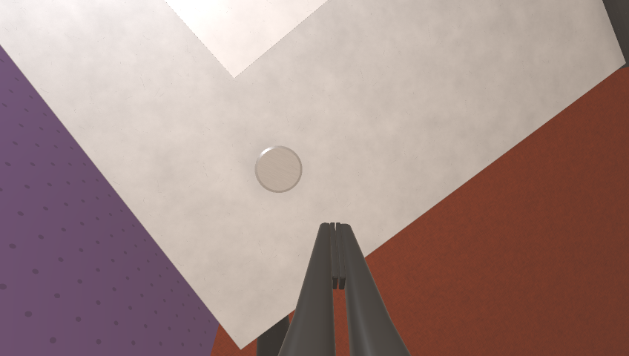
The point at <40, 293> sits 0.331m from the camera.
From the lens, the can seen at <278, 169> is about 0.387m away.
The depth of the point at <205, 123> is 0.465m.
